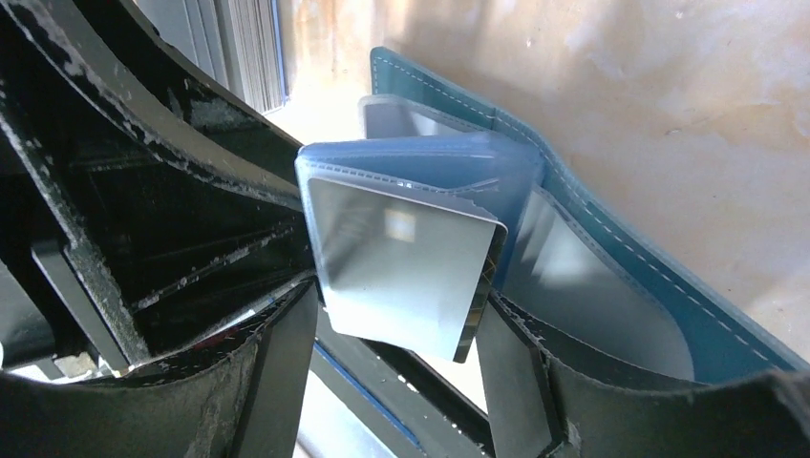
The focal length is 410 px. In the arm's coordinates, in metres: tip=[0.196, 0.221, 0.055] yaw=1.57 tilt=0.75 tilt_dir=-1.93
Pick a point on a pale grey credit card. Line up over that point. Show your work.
Pale grey credit card: pixel (401, 259)
Where the gripper would land: (394, 288)
Error right in the image ≈ 0.012 m
Error up in the image ≈ 0.027 m
Image right, in the arm's axes = (cos(yaw), sin(yaw)) = (cos(1.57), sin(1.57)) = (0.001, 1.000)
Image up, in the arm's axes = (-sin(yaw), cos(yaw)) = (-1.000, 0.001)
Move = error right × image right + error up × image up = 0.012 × (0.001, 1.000) + 0.027 × (-1.000, 0.001) = (-0.027, 0.012) m
Target = tip + move = (0.196, 0.221) + (-0.027, 0.012) = (0.169, 0.233) m
Distance to move = √((-0.027)² + 0.012²) = 0.030 m
Lined up before the move (within 0.02 m)? 0.030 ≥ 0.02, so no
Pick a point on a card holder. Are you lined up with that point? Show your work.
Card holder: pixel (622, 243)
Where the gripper would land: (394, 288)
Error right in the image ≈ 0.059 m
Error up in the image ≈ 0.029 m
Image right, in the arm's axes = (cos(yaw), sin(yaw)) = (cos(1.57), sin(1.57)) = (0.001, 1.000)
Image up, in the arm's axes = (-sin(yaw), cos(yaw)) = (-1.000, 0.001)
Move = error right × image right + error up × image up = 0.059 × (0.001, 1.000) + 0.029 × (-1.000, 0.001) = (-0.029, 0.059) m
Target = tip + move = (0.196, 0.221) + (-0.029, 0.059) = (0.167, 0.280) m
Distance to move = √((-0.029)² + 0.059²) = 0.066 m
Lined up (within 0.02 m)? 0.066 ≥ 0.02, so no
